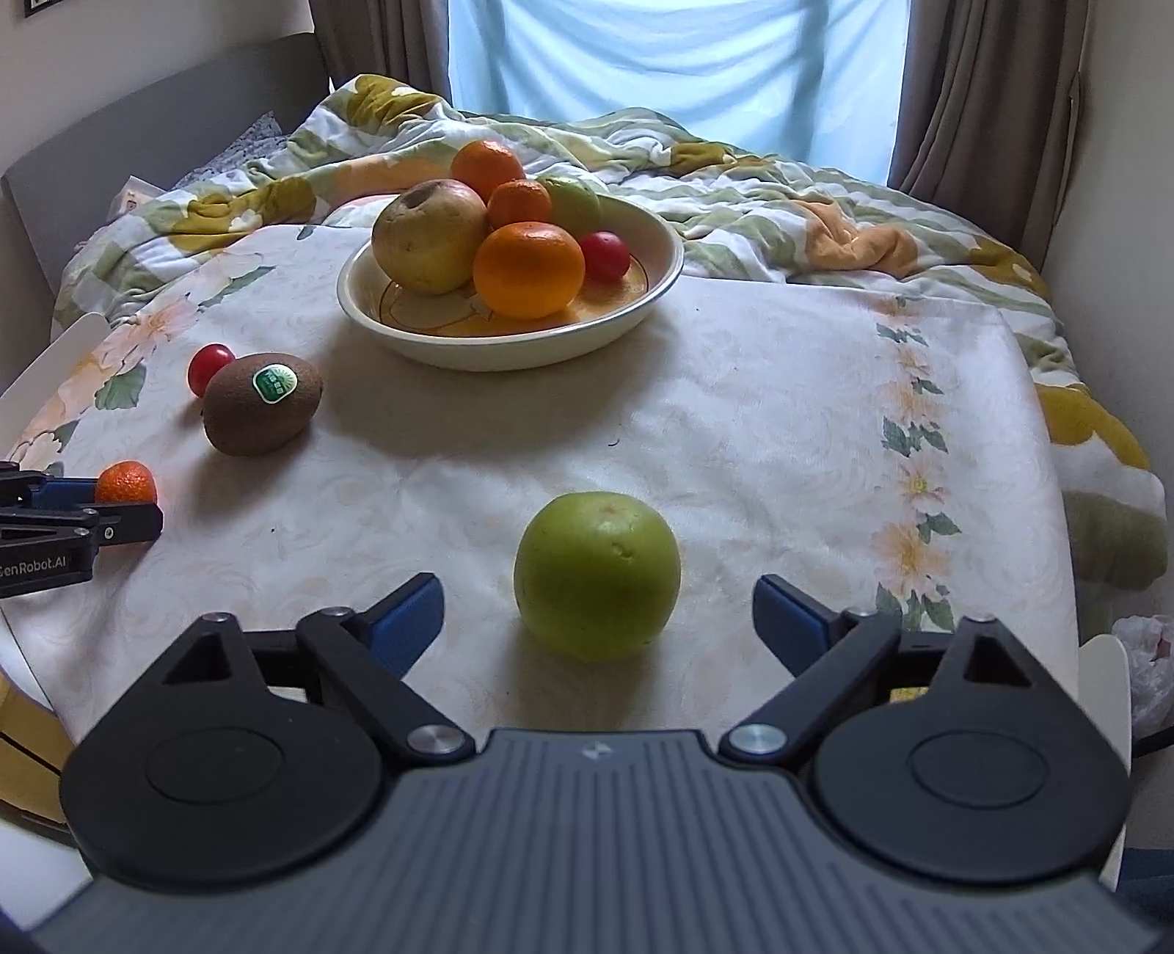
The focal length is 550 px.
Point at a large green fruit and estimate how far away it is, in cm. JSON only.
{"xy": [596, 568], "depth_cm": 14.4}
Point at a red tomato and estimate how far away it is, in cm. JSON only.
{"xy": [210, 359], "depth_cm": 24.7}
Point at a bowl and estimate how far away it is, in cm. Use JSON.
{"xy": [577, 329], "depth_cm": 23.0}
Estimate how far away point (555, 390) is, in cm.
25.5
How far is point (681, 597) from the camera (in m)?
0.182
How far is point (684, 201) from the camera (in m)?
0.852
